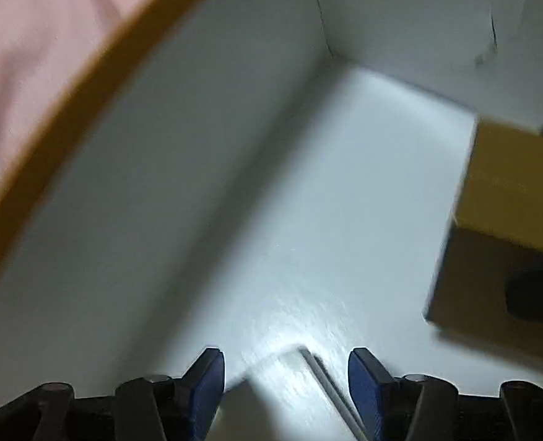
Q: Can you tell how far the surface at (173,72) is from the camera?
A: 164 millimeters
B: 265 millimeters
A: A: 164 millimeters
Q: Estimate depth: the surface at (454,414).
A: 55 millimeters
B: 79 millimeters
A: B: 79 millimeters
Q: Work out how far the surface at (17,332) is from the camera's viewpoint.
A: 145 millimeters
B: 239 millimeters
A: A: 145 millimeters
